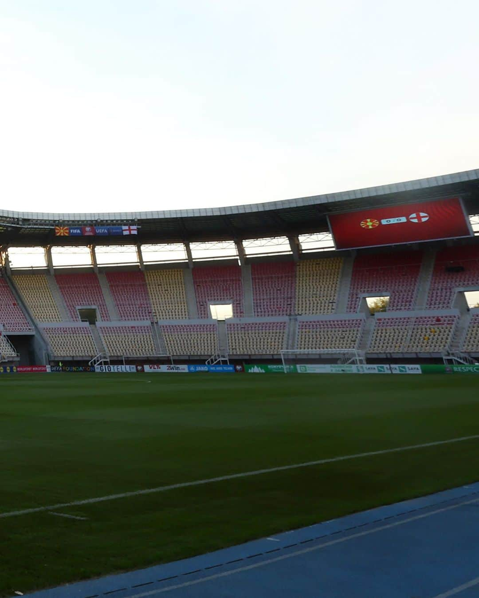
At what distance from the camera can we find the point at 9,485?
10.9 m

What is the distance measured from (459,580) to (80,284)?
245ft

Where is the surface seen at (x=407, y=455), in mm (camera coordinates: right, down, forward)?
(3654, 3403, 13859)

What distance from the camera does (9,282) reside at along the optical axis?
7581 centimetres

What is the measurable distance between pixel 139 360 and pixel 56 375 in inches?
506

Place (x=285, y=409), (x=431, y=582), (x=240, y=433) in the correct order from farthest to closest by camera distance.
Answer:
(x=285, y=409) > (x=240, y=433) > (x=431, y=582)

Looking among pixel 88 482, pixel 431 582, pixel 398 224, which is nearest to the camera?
pixel 431 582

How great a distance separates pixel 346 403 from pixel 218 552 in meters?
20.5

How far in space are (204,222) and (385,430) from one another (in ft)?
179

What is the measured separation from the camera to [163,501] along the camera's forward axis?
9867mm

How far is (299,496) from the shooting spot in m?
10.1

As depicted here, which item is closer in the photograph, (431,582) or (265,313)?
(431,582)

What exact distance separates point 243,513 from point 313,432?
9.00 metres

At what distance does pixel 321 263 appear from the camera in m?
72.3

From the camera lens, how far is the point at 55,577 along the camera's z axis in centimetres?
638

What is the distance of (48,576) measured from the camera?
6.40 metres

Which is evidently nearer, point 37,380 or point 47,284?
point 37,380

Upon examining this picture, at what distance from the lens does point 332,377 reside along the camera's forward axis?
159 ft

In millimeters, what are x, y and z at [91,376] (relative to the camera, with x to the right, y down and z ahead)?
(-13734, 7186, 59125)

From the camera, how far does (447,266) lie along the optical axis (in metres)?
64.6

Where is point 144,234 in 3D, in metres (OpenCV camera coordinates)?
(-11.16, -7.66, 75.06)

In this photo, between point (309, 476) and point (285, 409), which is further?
point (285, 409)

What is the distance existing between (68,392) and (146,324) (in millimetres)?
37936
